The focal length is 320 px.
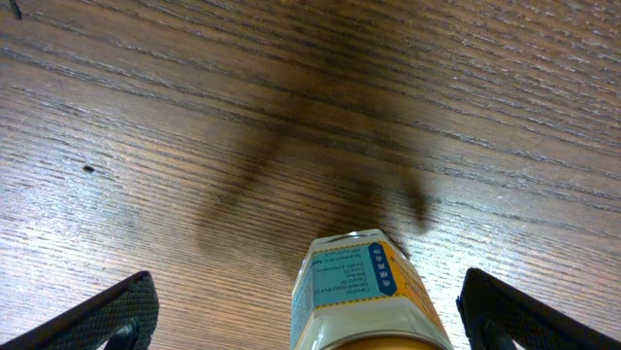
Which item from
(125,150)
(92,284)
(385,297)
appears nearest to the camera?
(385,297)

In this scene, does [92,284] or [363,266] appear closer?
[363,266]

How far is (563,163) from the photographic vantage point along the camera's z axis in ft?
0.331

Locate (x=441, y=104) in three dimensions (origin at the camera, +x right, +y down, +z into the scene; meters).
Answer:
(0.039, -0.021, 0.094)

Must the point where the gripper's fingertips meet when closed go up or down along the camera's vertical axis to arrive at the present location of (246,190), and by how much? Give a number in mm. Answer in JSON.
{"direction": "up", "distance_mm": 29}

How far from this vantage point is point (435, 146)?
0.323ft

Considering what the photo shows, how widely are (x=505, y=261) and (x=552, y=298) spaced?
0.030 m

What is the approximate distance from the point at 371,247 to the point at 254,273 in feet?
0.153

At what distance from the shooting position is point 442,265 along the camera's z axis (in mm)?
115

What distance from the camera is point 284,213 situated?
0.350ft

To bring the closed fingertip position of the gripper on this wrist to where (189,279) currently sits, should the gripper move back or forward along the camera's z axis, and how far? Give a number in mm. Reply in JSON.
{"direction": "forward", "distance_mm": 22}

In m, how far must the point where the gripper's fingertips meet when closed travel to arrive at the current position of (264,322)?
0.044

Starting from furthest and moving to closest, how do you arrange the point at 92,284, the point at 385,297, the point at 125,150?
the point at 92,284 → the point at 125,150 → the point at 385,297

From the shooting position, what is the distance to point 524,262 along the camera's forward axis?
0.379 feet

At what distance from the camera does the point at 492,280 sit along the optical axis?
83mm

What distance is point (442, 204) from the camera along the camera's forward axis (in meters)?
0.106

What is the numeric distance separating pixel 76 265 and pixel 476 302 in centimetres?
13.6

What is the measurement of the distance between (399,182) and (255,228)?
0.051 metres

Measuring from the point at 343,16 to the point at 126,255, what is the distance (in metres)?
0.108

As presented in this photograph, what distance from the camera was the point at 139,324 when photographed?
8.6 centimetres

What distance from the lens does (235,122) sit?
0.312 ft

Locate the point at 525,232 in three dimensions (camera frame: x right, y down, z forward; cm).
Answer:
(7.6, 2.0, 11.1)

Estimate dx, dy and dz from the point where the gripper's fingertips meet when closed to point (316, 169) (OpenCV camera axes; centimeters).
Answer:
(0.3, -3.6, 0.5)

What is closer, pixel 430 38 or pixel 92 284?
pixel 430 38

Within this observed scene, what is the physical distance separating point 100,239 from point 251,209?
2.20 inches

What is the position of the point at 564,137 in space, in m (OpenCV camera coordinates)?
(0.079, -0.012, 0.097)
